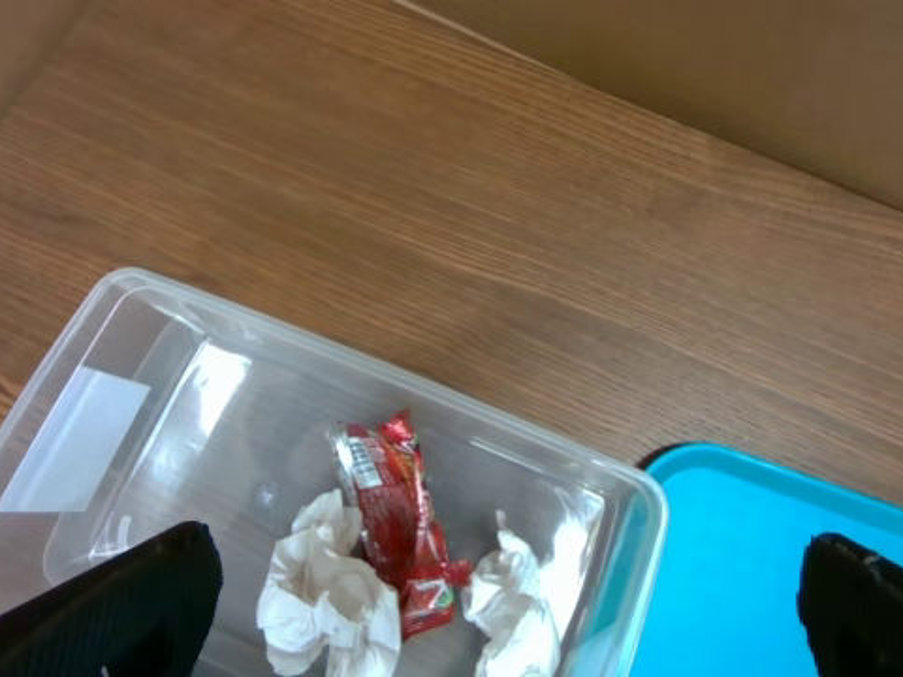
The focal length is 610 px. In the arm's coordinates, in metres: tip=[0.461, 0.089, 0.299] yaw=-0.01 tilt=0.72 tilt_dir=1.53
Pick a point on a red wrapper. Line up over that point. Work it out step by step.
Red wrapper: pixel (382, 472)
Going straight down, the gripper lands at: (497, 517)
Gap right in the image ≈ -0.068 m
Gap up in the image ≈ 0.025 m
Image right, in the arm's axes = (cos(yaw), sin(yaw)) = (cos(-0.01), sin(-0.01)) = (1.000, -0.010)
Image up, in the arm's axes = (-sin(yaw), cos(yaw)) = (0.010, 1.000)
Move = gap right × image right + gap up × image up = -0.068 × (1.000, -0.010) + 0.025 × (0.010, 1.000) = (-0.068, 0.026) m
New position = tip + move = (0.461, 0.089) + (-0.068, 0.026) = (0.393, 0.115) m
Distance to move = √((-0.068)² + 0.026²) = 0.073 m
Lined up to begin with (within 0.02 m)? 0.073 ≥ 0.02, so no
